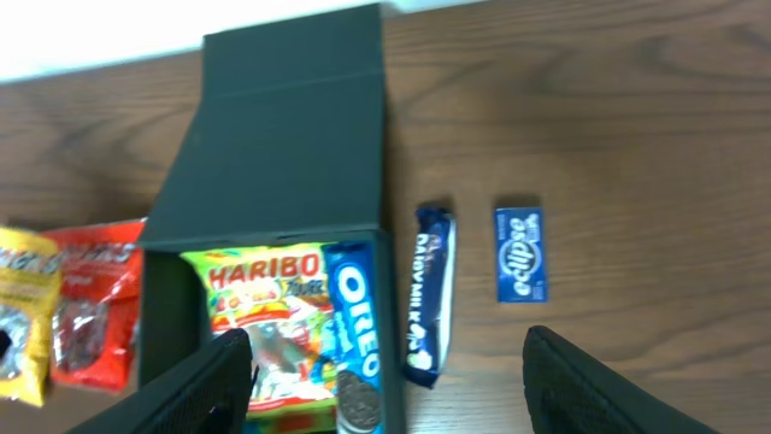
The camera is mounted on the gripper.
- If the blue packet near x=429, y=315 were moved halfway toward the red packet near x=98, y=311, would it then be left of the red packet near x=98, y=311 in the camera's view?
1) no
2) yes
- 1) no
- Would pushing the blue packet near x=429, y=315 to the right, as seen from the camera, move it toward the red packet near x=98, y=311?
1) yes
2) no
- 2) no
